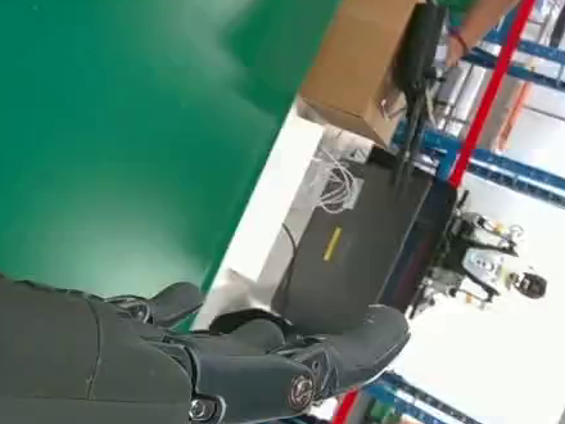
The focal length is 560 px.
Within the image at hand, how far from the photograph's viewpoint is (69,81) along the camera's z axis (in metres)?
0.434

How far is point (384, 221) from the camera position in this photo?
1.042 m

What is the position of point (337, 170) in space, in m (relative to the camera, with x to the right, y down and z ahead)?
(0.107, -0.083, 1.099)

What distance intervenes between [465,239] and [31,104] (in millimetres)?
4367

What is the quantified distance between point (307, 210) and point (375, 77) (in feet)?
1.195

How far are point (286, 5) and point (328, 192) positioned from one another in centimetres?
47.0

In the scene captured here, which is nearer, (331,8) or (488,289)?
(331,8)

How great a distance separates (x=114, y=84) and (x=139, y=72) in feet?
0.103

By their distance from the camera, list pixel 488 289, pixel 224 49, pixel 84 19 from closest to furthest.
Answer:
pixel 84 19 < pixel 224 49 < pixel 488 289

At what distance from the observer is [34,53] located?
1.289 ft

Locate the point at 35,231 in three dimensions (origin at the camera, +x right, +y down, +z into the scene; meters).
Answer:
(-0.209, 0.017, 0.466)

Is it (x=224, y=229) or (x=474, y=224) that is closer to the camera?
(x=224, y=229)

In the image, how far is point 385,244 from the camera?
3.373 ft

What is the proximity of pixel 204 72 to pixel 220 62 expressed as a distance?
0.099 ft

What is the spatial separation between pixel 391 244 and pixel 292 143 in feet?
0.954

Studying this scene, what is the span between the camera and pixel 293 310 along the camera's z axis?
42.76 inches

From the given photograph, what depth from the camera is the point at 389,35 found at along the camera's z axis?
805 mm

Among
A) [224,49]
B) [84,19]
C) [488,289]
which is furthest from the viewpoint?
[488,289]

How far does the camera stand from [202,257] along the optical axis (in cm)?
78.8

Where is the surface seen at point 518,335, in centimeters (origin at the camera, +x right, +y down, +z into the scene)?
(192.5, 101.2, 459.5)

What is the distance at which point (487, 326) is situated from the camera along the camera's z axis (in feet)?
15.259

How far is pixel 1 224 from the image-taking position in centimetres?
42.8

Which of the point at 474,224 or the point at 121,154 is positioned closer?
the point at 121,154
